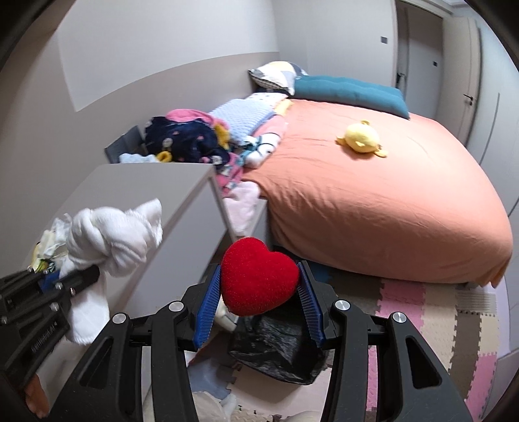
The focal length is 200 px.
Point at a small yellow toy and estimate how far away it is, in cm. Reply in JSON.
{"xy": [361, 137], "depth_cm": 79.7}
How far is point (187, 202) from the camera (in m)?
0.32
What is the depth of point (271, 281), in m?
0.10
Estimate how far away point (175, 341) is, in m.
0.06
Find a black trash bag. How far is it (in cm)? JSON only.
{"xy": [276, 353], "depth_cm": 60.9}
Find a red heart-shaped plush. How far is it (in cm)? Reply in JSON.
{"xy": [258, 279], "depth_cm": 10.4}
